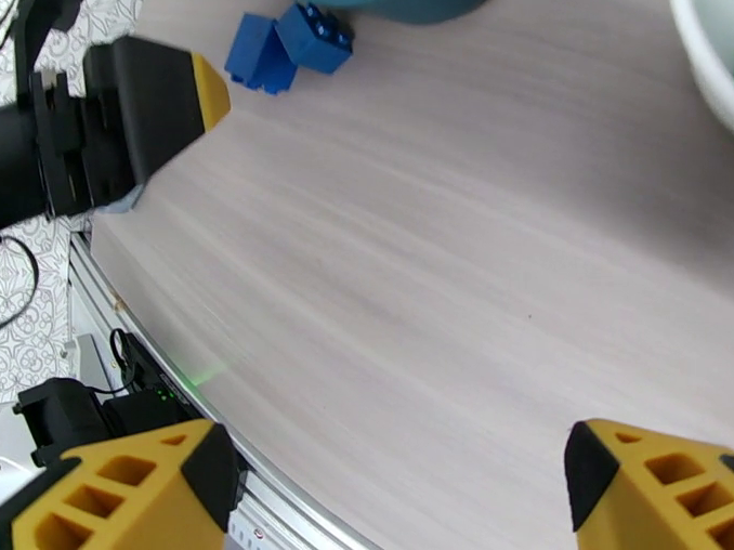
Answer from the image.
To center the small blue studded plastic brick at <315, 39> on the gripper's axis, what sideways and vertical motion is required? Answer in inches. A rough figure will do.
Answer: You'd move 2 in to the left and 3 in up.
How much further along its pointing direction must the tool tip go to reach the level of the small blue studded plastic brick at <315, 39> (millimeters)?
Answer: Still 175 mm.
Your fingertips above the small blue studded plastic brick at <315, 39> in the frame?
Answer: No.
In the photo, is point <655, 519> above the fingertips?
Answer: No.
